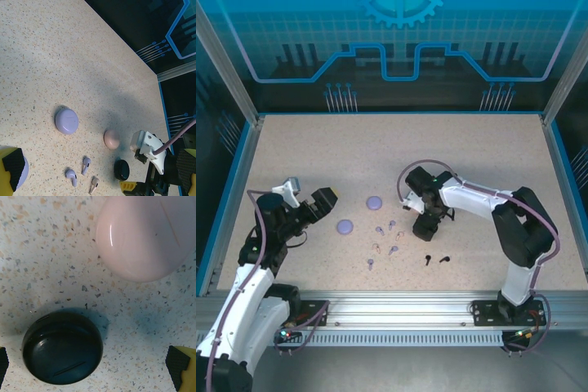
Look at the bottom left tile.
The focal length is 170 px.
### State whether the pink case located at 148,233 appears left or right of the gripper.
right

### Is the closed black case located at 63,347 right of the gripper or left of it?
left

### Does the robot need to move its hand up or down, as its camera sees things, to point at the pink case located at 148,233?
up

